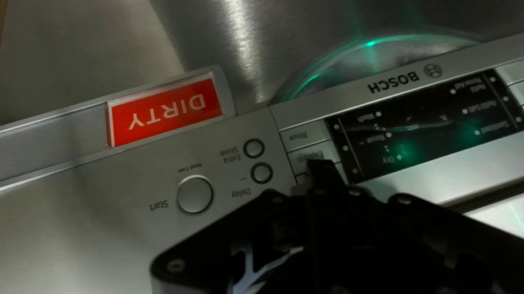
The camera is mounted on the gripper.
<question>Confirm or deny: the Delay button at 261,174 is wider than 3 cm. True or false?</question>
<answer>false</answer>
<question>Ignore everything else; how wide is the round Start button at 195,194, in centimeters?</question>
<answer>2.2 cm</answer>
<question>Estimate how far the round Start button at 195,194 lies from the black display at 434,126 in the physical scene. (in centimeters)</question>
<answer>15.2 cm</answer>
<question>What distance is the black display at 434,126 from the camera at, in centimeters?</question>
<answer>18.6 cm</answer>
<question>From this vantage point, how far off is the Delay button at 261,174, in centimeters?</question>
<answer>17.8 cm</answer>
